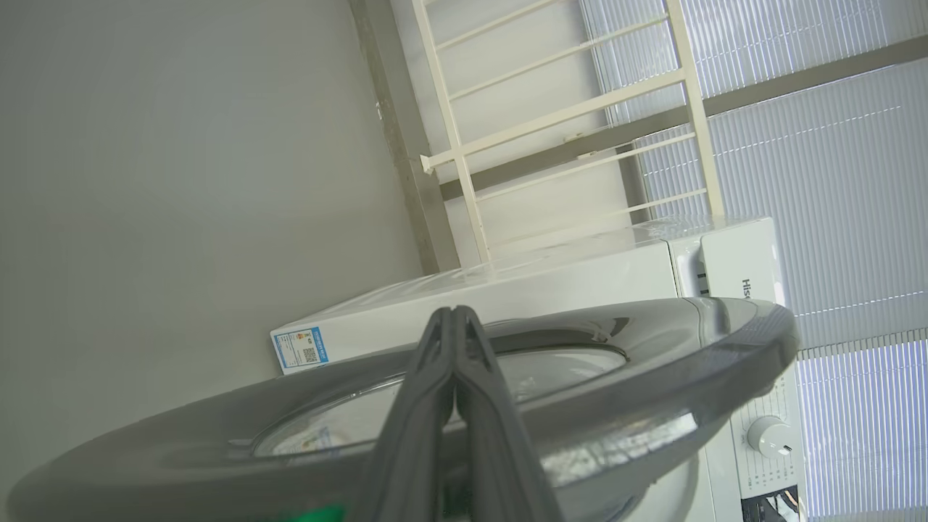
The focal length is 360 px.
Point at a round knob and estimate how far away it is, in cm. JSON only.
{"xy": [771, 437], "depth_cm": 43.0}
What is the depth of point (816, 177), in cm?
116.9
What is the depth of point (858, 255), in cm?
113.1
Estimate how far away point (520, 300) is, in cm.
48.8
